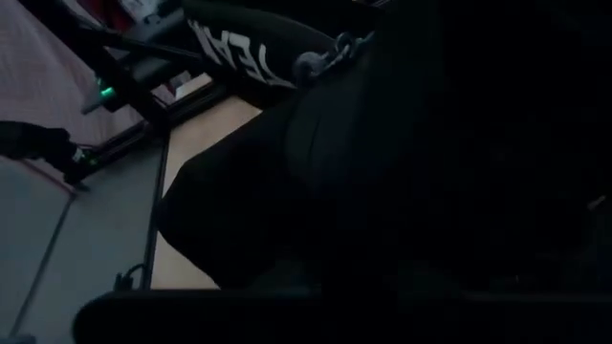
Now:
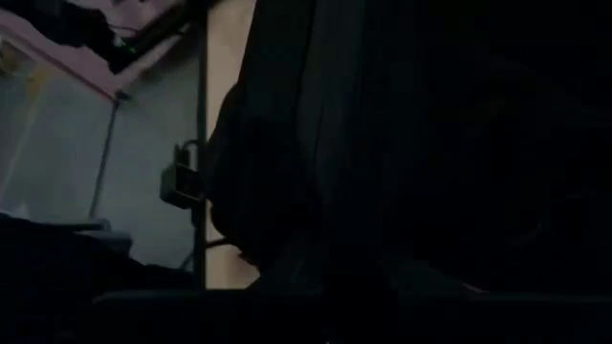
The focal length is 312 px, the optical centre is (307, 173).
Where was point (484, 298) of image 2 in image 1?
on the gripper
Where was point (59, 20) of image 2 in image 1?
[20, 138]
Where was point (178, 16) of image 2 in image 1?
[141, 135]
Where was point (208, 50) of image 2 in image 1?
[165, 170]
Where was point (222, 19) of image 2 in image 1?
[181, 142]
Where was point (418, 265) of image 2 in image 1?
on the gripper
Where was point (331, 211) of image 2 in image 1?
on the gripper
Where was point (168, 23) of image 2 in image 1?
[131, 140]
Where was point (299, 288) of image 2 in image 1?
on the gripper
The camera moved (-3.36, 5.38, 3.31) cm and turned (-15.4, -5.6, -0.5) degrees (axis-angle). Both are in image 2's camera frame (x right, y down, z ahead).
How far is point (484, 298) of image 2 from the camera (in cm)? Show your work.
Match in image 1: it moves with the camera, so can't triangulate
Estimated depth ≈ 3.5 cm
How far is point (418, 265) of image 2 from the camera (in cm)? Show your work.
Match in image 1: it moves with the camera, so can't triangulate
Estimated depth ≈ 6.8 cm
